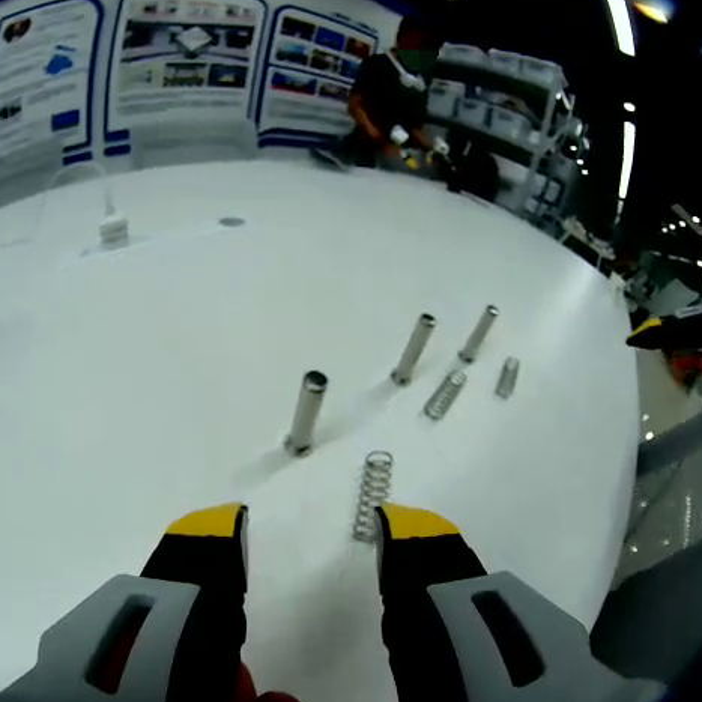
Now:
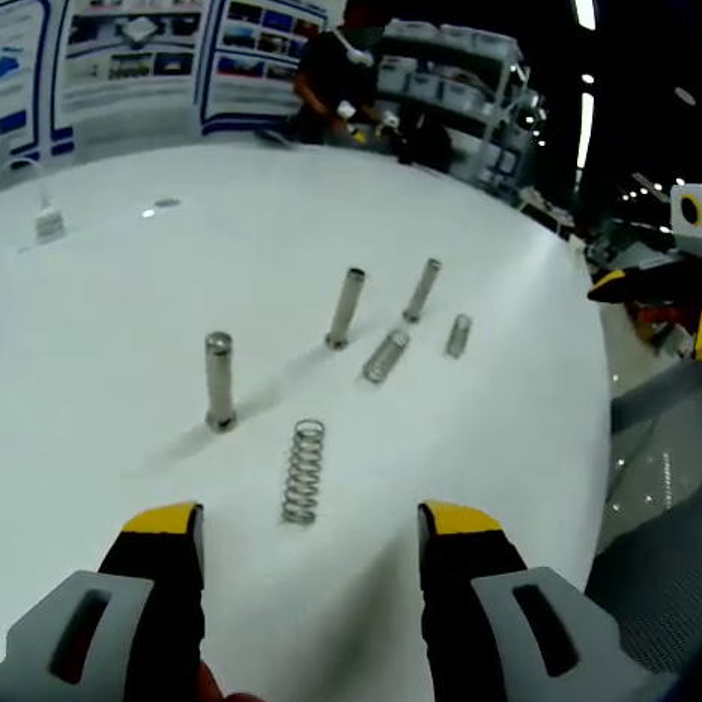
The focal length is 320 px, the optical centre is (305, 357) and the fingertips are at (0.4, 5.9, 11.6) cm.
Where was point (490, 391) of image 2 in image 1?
[531, 432]
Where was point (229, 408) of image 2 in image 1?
[309, 435]
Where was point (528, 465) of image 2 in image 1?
[555, 504]
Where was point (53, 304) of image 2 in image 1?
[121, 315]
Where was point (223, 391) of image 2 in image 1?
[308, 422]
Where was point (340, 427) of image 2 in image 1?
[403, 459]
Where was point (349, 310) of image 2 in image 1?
[417, 351]
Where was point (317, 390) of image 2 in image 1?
[384, 423]
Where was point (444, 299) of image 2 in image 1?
[495, 341]
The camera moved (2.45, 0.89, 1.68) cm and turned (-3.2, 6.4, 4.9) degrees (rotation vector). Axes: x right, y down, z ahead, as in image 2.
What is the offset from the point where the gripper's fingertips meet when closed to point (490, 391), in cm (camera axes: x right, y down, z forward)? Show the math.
Same point in image 1: (531, 432)
Lens distortion: too large to triangulate
Depth ≈ 22.0 cm
Right of the camera ≈ 14.5 cm
Down from the camera ≈ 2.7 cm
From the fingertips = (right, down, depth) − fingertips = (14.5, 2.7, 22.0) − (0.4, 5.9, 11.6) = (14.1, -3.2, 10.4) cm
Between the fingers? no
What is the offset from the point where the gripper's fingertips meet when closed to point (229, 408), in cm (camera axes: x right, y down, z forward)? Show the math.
Same point in image 1: (309, 435)
Lens distortion: small
Corrected for the turn = (309, 435) rotated by (3.2, -6.4, -4.9) degrees = (279, 417)
Disparity in x = 279 − 229 = 50 px
Pixels from centre = 279 − 305 = -26 px
Depth = (focal length × move right − pixels from centre × move ahead) / disparity = (320 × 2.45 − (-26) × 1.68) / 50 = (784 − (-43.68)) / 50 = 827.68 / 50 = 16.6 cm
Right of the camera ≈ -4.1 cm
Down from the camera ≈ 2.7 cm
From the fingertips = (right, down, depth) − fingertips = (-4.1, 2.7, 16.6) − (0.4, 5.9, 11.6) = (-4.5, -3.2, 5.0) cm
Between the fingers? no
